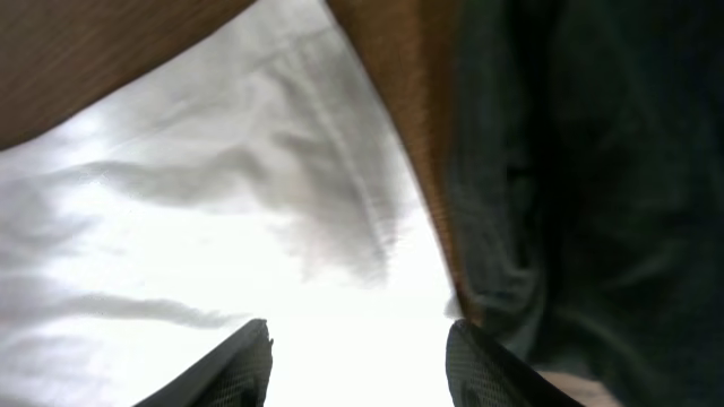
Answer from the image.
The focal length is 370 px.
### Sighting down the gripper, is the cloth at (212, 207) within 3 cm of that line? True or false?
false

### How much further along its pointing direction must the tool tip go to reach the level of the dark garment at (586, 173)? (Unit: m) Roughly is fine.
0.04 m

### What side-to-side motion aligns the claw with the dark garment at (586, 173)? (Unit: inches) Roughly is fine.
3 in right

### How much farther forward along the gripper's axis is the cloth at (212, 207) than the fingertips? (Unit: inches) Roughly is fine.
3 in

